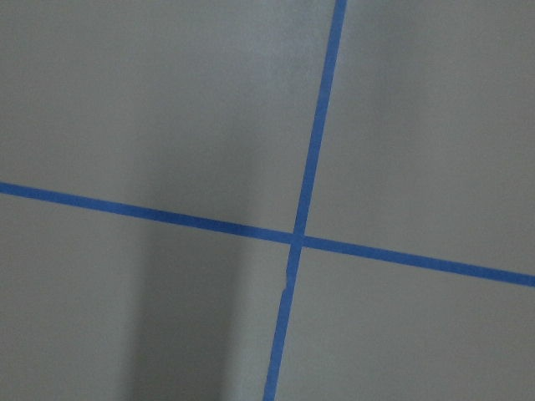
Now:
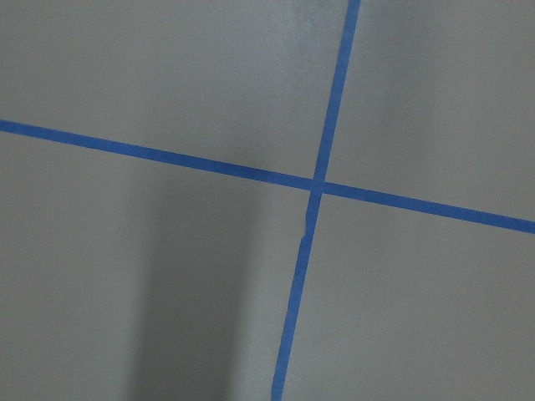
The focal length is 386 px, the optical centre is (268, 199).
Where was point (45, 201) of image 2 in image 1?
[37, 258]
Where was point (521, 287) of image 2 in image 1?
[496, 335]
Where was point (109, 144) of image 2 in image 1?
[97, 202]
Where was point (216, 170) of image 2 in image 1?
[201, 225]
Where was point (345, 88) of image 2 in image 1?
[322, 145]
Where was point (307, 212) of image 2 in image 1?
[288, 265]
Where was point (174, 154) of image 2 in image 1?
[160, 212]
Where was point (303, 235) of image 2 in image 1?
[285, 287]
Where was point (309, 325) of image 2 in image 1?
[292, 375]
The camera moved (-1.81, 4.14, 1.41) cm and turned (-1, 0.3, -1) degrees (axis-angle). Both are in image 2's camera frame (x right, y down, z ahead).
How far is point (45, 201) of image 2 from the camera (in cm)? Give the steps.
Same point in image 1: (37, 258)
Lens distortion: small
With the camera's turn undone = (37, 258) rotated by (1, -0.3, 1) degrees = (34, 247)
Disparity in y = 247 - 201 = 46 px
Pixels from centre = 247 - 199 = 48 px
Depth = (focal length * move down - pixels from centre * move ahead) / disparity = (386 * 4.14 - 48 * 1.41) / 46 = (1598.04 - 67.68) / 46 = 1530.36 / 46 = 33.3 cm
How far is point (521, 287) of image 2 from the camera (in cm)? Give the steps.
Same point in image 1: (496, 335)
Lens distortion: small
With the camera's turn undone = (496, 335) rotated by (1, -0.3, 1) degrees = (490, 331)
Disparity in y = 331 - 287 = 44 px
Pixels from centre = 331 - 199 = 132 px
Depth = (focal length * move down - pixels from centre * move ahead) / disparity = (386 * 4.14 - 132 * 1.41) / 44 = (1598.04 - 186.12) / 44 = 1411.92 / 44 = 32.1 cm
